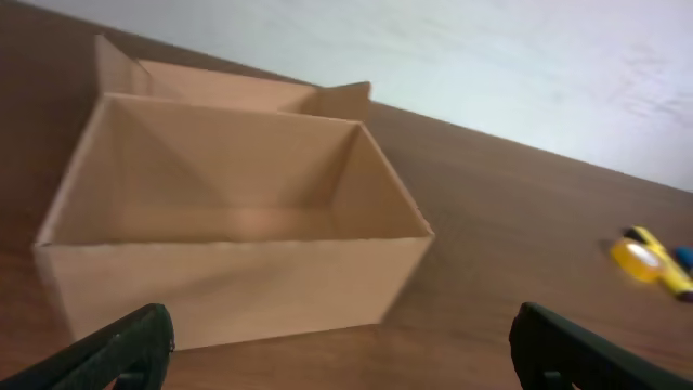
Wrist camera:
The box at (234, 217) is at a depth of 31.5 centimeters.
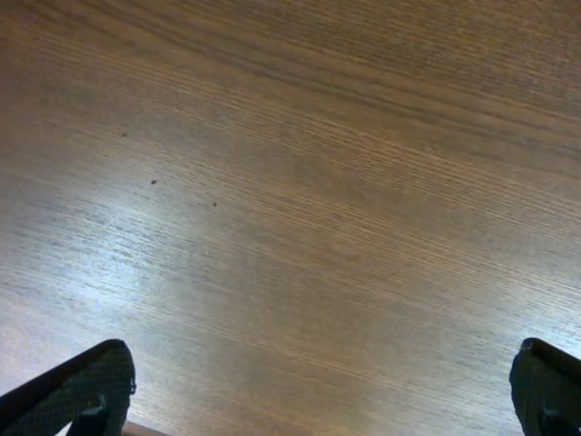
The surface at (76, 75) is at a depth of 24.6 centimeters.
